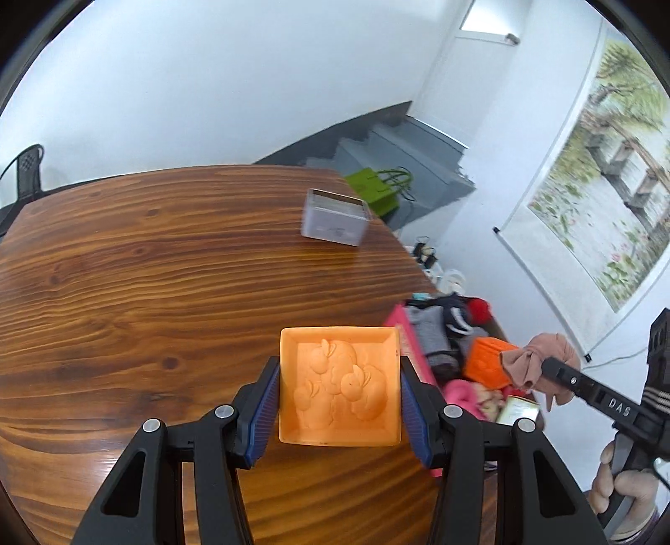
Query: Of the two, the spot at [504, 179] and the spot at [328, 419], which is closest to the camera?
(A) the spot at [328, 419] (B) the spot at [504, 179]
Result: (A)
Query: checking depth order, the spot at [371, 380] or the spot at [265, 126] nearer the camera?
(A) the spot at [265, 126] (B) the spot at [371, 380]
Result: (B)
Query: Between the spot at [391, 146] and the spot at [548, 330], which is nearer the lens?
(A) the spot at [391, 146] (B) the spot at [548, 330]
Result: (B)
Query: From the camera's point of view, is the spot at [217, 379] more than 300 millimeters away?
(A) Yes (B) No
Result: (B)
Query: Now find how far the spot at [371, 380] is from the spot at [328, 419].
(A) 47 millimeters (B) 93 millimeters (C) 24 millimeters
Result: (C)
